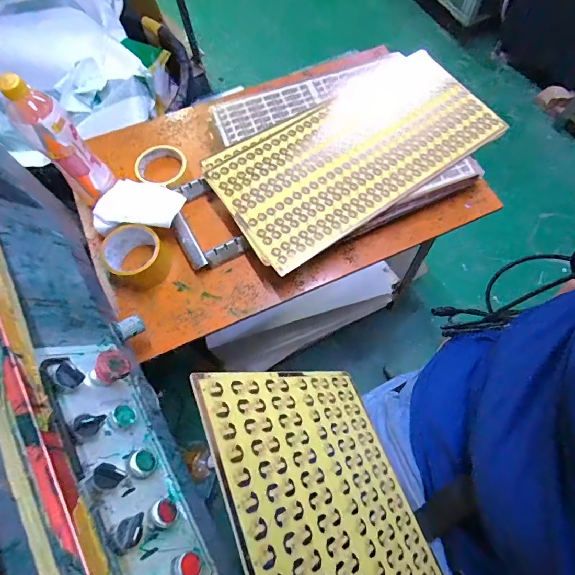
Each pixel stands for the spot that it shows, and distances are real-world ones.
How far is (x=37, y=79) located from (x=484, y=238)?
1.362 m

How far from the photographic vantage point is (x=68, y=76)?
0.873m

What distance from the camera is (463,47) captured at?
1.888 metres

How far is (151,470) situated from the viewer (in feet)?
1.424

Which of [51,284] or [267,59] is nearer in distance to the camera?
[51,284]

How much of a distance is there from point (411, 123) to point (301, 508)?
0.677 metres

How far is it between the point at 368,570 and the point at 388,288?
921 mm

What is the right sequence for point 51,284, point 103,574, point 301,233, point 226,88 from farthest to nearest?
point 226,88
point 301,233
point 51,284
point 103,574

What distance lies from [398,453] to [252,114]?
632 mm

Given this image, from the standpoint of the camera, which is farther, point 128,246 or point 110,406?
point 128,246

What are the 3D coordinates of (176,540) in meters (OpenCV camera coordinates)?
(-0.116, 0.270, 0.407)

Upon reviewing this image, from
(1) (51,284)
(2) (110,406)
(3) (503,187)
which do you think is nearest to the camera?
(2) (110,406)

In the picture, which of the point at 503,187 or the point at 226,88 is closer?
the point at 503,187

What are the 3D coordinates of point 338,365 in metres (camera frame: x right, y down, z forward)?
(0.172, 0.254, 1.205)

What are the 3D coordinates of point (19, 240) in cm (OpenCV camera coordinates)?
(-34.1, -5.9, 52.9)

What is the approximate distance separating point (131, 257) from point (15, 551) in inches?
17.88

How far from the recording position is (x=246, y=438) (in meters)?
0.299

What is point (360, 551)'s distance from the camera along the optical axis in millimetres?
310

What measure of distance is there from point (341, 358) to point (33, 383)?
1003mm

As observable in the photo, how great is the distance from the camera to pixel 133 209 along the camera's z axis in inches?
25.86

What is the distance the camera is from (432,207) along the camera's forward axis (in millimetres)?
678

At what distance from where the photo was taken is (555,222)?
135.8 centimetres

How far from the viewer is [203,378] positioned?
12.11 inches
